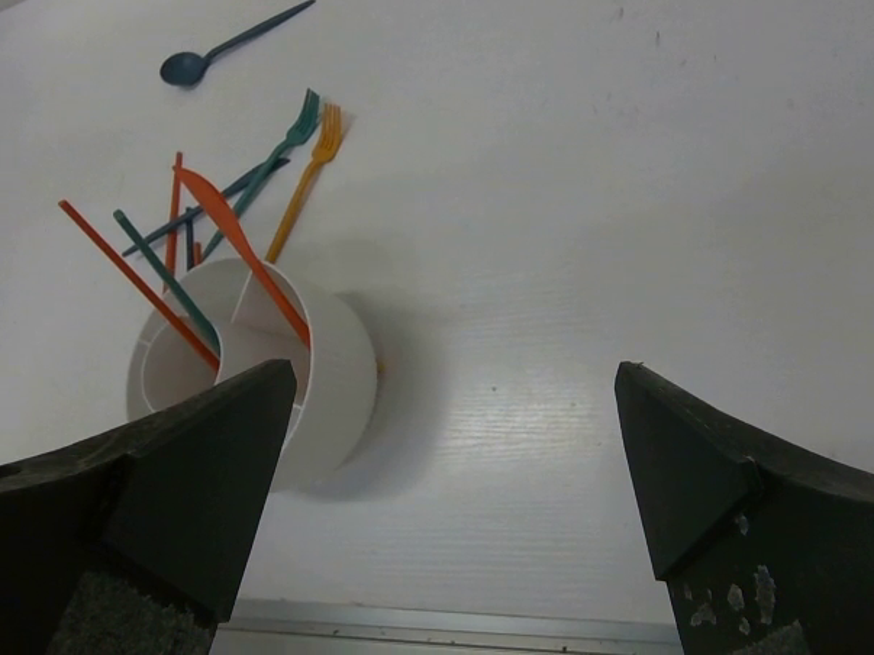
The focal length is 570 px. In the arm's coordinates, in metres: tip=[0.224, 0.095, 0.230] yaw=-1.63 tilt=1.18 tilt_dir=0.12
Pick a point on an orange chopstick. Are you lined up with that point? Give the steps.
Orange chopstick: pixel (205, 351)
Where the gripper would land if it went straight down: (608, 424)
Gap right in the image ≈ -0.211 m
Gap up in the image ≈ 0.039 m
Image right, in the arm's axes = (cos(yaw), sin(yaw)) = (cos(-1.63), sin(-1.63)) = (-0.059, -0.998)
Image up, in the arm's axes = (-sin(yaw), cos(yaw)) = (0.998, -0.059)
Move = gap right * image right + gap up * image up = -0.211 * (-0.059, -0.998) + 0.039 * (0.998, -0.059) = (0.051, 0.208) m
Target = tip + move = (0.224, 0.095) + (0.051, 0.208) = (0.275, 0.303) m
Length of the move = sqrt(0.051^2 + 0.208^2) = 0.214 m
Lined up (within 0.02 m)? 0.214 >= 0.02, so no
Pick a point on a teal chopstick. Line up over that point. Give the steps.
Teal chopstick: pixel (202, 322)
Where the gripper would land if it went straight down: (608, 424)
Gap right in the image ≈ -0.196 m
Gap up in the image ≈ 0.051 m
Image right, in the arm's axes = (cos(yaw), sin(yaw)) = (cos(-1.63), sin(-1.63)) = (-0.059, -0.998)
Image up, in the arm's axes = (-sin(yaw), cos(yaw)) = (0.998, -0.059)
Move = gap right * image right + gap up * image up = -0.196 * (-0.059, -0.998) + 0.051 * (0.998, -0.059) = (0.062, 0.193) m
Target = tip + move = (0.224, 0.095) + (0.062, 0.193) = (0.286, 0.288) m
Length of the move = sqrt(0.062^2 + 0.193^2) = 0.203 m
Lined up before the move (within 0.02 m)? 0.203 >= 0.02, so no
